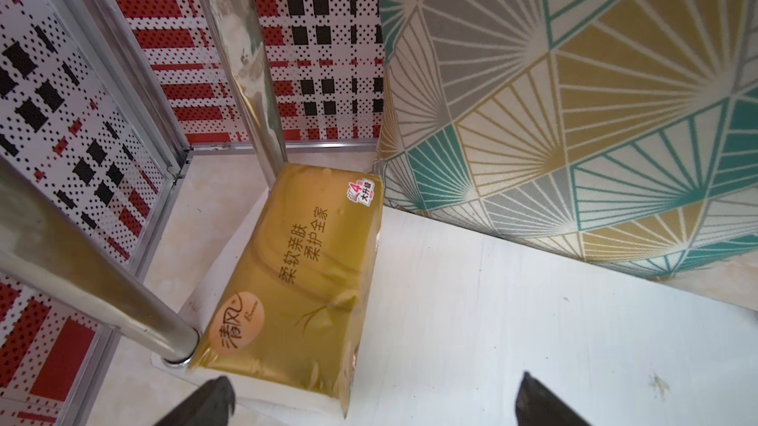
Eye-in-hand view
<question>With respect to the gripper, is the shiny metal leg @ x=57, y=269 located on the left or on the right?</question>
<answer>left</answer>
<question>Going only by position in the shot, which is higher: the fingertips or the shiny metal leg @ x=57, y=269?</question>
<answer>the shiny metal leg @ x=57, y=269</answer>
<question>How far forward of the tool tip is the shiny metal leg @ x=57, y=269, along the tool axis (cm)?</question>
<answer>4</answer>
